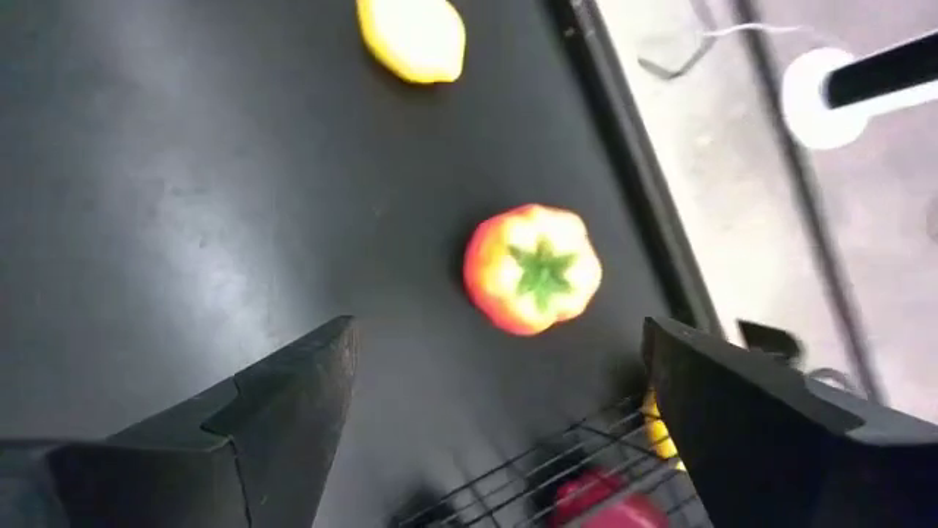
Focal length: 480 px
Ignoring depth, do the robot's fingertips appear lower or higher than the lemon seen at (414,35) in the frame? In the frame, the robot's fingertips appear lower than the lemon seen at (414,35).
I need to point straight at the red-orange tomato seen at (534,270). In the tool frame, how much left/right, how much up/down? You'd move 2.7 centimeters to the right and 4.5 centimeters down.
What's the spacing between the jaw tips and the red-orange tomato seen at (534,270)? 16.8 centimeters in a straight line.
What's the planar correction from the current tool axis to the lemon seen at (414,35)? The sideways and vertical offset from the gripper's axis to the lemon seen at (414,35) is 4.2 centimeters to the left and 8.1 centimeters up.
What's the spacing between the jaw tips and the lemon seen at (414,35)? 22.5 centimeters in a straight line.
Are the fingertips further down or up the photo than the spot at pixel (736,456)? The fingertips are further up in the photo.
